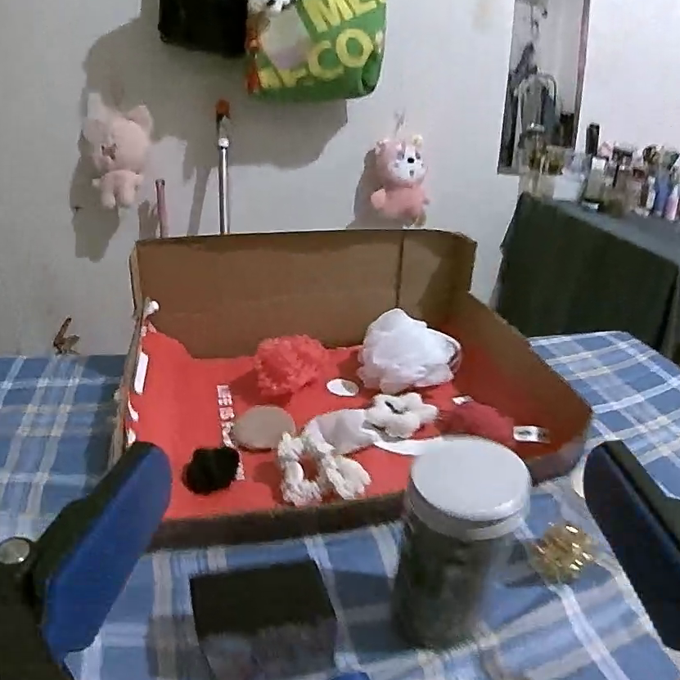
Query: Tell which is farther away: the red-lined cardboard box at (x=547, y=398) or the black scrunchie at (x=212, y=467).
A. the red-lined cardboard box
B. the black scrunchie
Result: A
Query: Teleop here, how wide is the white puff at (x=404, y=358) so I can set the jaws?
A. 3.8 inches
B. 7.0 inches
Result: A
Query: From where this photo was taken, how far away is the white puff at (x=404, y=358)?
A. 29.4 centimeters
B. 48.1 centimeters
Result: B
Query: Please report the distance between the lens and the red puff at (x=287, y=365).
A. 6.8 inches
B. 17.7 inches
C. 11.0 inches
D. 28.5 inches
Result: B
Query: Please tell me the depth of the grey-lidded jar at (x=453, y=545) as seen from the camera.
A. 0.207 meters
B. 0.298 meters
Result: A
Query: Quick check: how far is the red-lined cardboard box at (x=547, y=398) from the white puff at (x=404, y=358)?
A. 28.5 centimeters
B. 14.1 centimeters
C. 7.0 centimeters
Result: B
